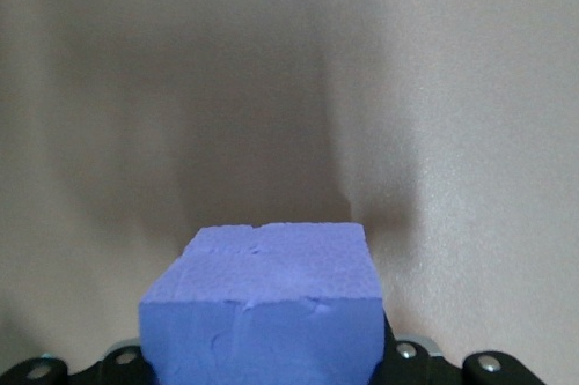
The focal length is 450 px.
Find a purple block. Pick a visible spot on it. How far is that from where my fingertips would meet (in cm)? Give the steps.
Where the fingertips would meet: pixel (281, 308), depth ≈ 16.4 cm
Purple block: pixel (263, 327), depth ≈ 10.0 cm
Forward = object depth − fingertip depth = 10.0 − 16.4 = -6.4 cm
Right of the fingertips ≈ 0.0 cm
Down from the fingertips ≈ -1.9 cm
Total distance = √(forward² + right² + down²) = √((-6.4)² + 0.0² + (-1.9)²) = 6.7 cm
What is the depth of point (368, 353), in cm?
10.2
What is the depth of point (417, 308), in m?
0.175
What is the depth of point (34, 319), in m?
0.181
